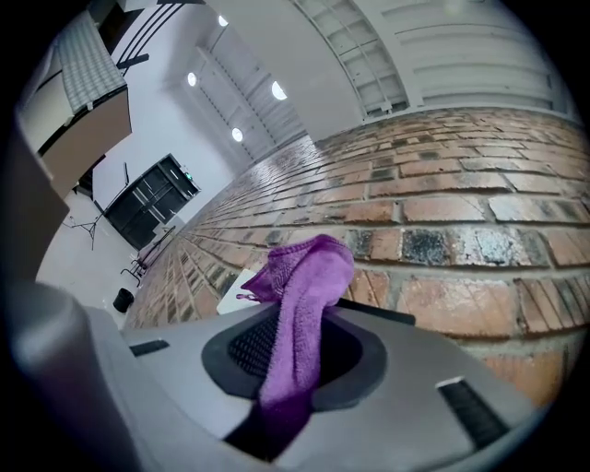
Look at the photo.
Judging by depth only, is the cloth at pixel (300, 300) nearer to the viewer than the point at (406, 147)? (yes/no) yes
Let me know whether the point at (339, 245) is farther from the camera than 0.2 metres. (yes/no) no
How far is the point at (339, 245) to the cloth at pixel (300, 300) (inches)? They're about 2.1 inches apart.
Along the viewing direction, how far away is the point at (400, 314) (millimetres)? It's roughly 93 millimetres from the lens.
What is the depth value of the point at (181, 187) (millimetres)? Depth: 4005 millimetres.
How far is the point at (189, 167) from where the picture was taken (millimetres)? It's roughly 4081 millimetres from the lens.
